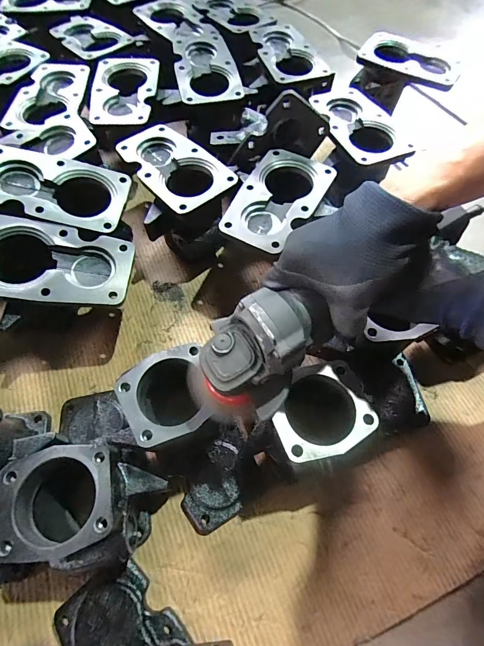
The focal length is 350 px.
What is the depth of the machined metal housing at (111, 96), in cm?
61.2
